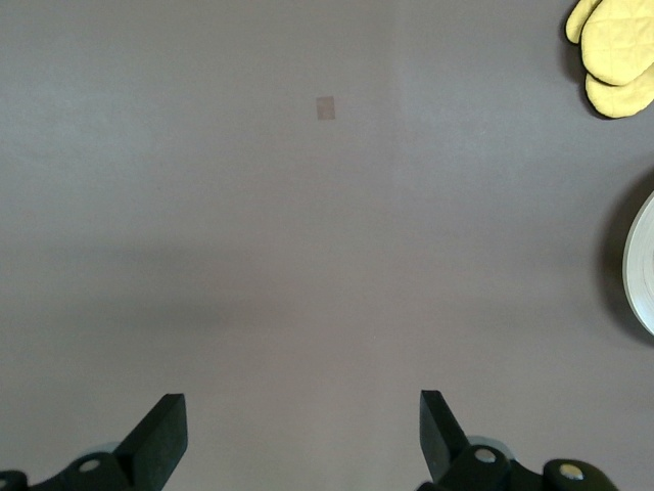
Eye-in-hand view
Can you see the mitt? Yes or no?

yes

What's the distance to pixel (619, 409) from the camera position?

0.616 m

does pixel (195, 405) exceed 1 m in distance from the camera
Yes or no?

no

